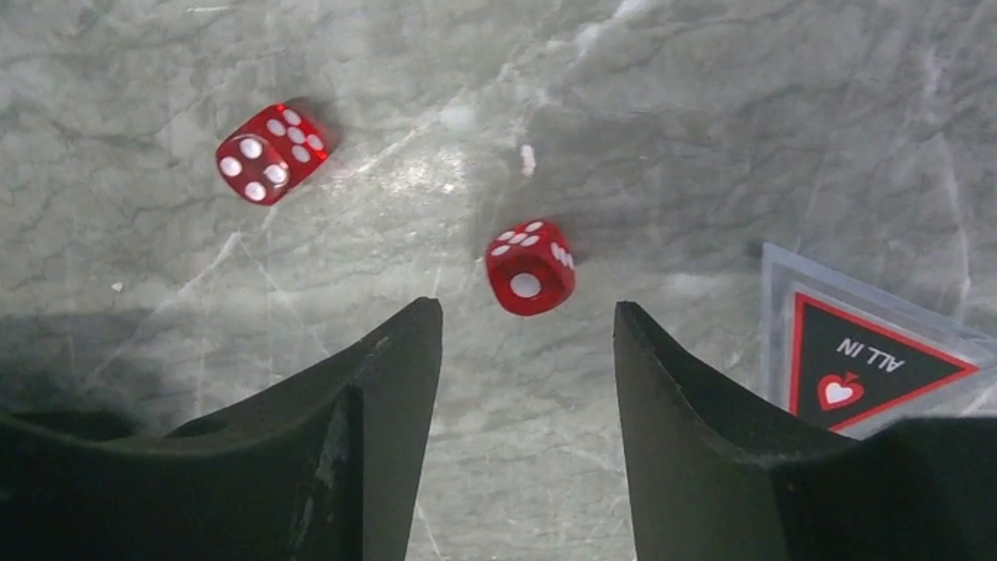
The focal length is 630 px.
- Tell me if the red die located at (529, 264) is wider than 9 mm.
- Yes.
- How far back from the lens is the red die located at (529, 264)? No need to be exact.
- 152 mm.
